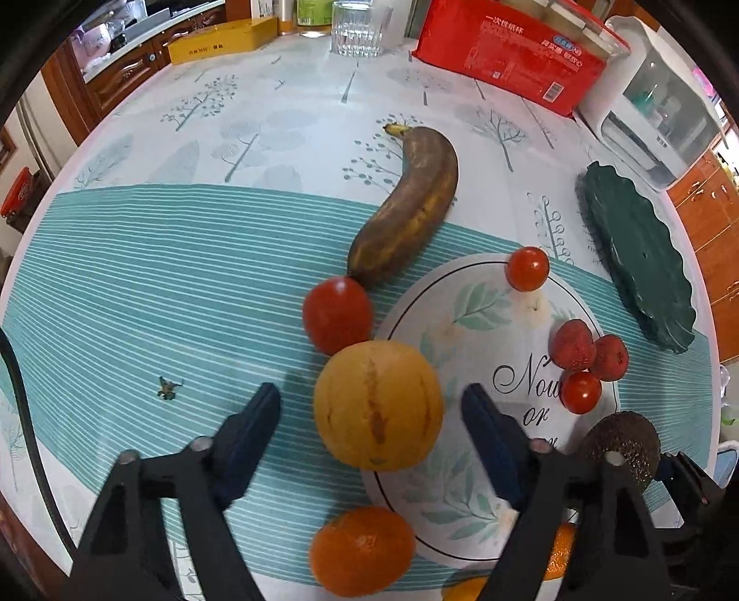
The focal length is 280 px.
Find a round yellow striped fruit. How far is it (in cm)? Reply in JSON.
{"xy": [378, 403], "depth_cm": 8.5}
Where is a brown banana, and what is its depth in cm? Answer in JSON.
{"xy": [396, 234], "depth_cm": 13.6}
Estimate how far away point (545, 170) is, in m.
0.226
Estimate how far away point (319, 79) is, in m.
0.235
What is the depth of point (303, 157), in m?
0.185
